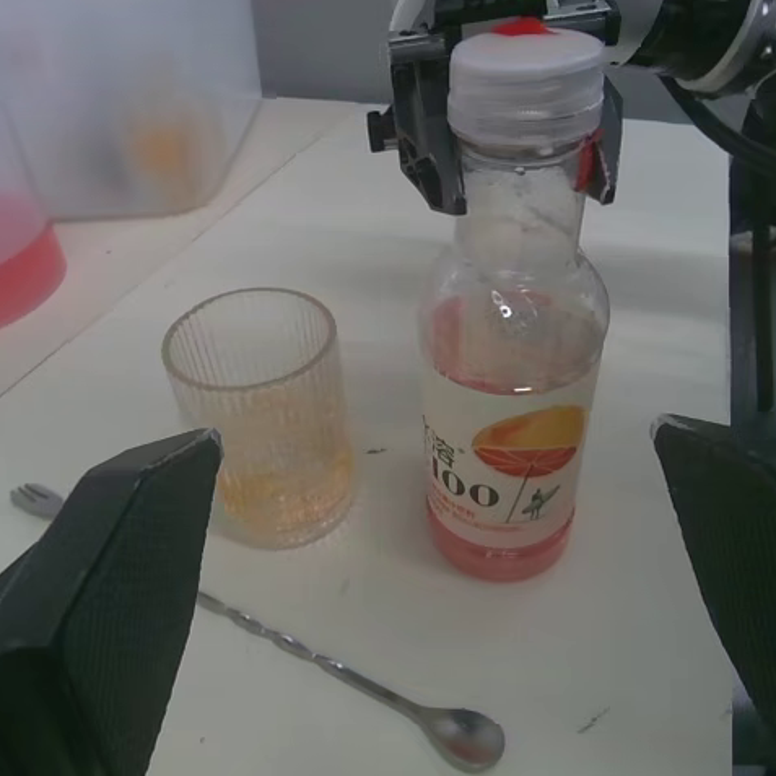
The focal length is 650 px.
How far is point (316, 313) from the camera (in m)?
0.26
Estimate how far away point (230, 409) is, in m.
0.23
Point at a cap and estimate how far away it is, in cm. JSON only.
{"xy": [523, 91], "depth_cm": 15.2}
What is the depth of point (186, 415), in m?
0.24
